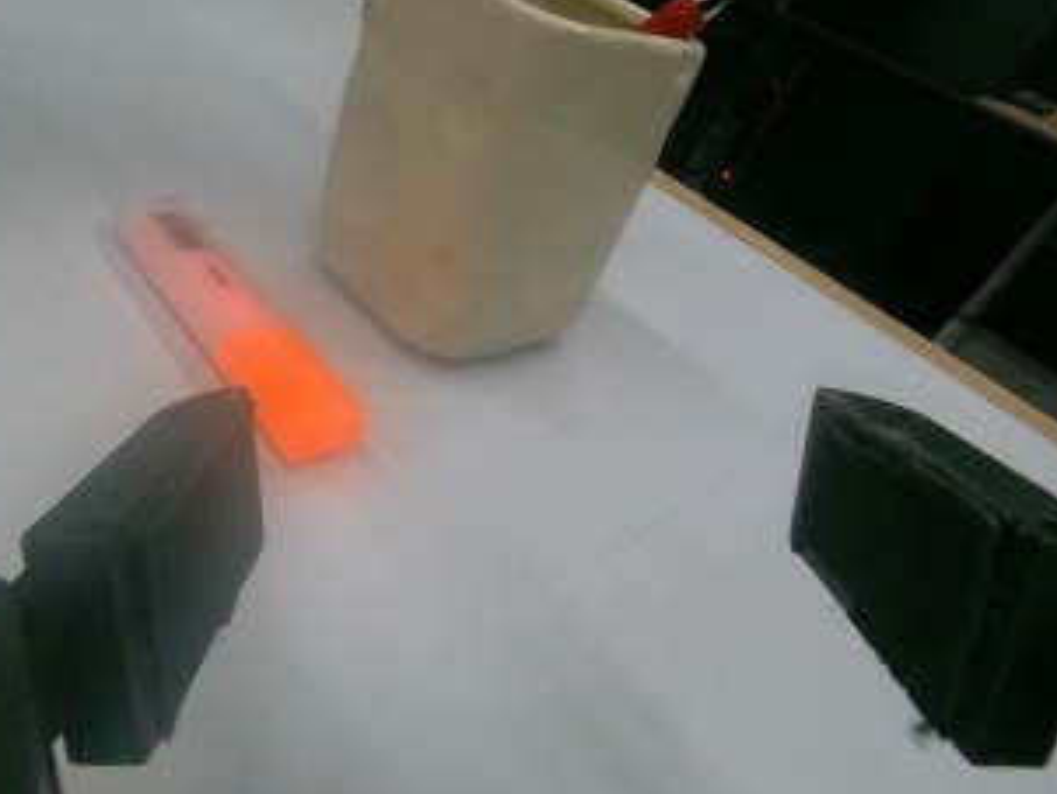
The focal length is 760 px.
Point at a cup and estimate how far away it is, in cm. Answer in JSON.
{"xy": [498, 166], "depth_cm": 20.1}
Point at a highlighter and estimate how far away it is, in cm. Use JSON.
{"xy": [253, 344], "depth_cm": 20.1}
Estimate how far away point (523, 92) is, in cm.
18.9
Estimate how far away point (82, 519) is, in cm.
6.6
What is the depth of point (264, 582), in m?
0.164
